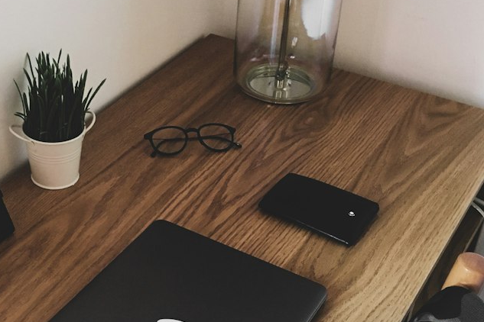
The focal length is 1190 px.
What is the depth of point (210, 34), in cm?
180.1
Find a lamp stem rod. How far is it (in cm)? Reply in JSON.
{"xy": [287, 12], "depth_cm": 158.1}
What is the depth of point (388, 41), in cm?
168.2
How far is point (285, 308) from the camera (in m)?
1.250
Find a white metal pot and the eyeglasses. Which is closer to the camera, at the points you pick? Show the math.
White metal pot: pixel (54, 157), depth ≈ 139.0 cm
Eyeglasses: pixel (184, 135), depth ≈ 153.3 cm
Compare the depths: 139.0 < 153.3
Closer: white metal pot
